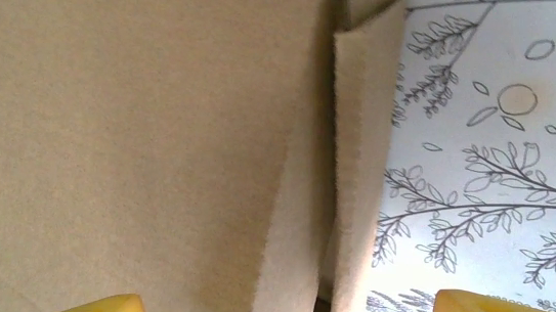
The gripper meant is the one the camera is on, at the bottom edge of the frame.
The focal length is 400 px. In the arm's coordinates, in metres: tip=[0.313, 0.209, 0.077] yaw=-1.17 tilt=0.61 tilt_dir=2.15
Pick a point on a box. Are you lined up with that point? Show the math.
Box: pixel (173, 128)
Spot straight below the gripper: (381, 195)
Gap right in the image ≈ -0.041 m
Gap up in the image ≈ 0.033 m
Image right, in the arm's axes = (cos(yaw), sin(yaw)) = (cos(-1.17), sin(-1.17)) = (0.390, -0.921)
Image up, in the arm's axes = (-sin(yaw), cos(yaw)) = (0.921, 0.390)
Move = gap right × image right + gap up × image up = -0.041 × (0.390, -0.921) + 0.033 × (0.921, 0.390) = (0.014, 0.051) m
Target = tip + move = (0.313, 0.209) + (0.014, 0.051) = (0.327, 0.260) m
Distance to move = √(0.014² + 0.051²) = 0.053 m
Lined up (within 0.02 m)? 0.053 ≥ 0.02, so no
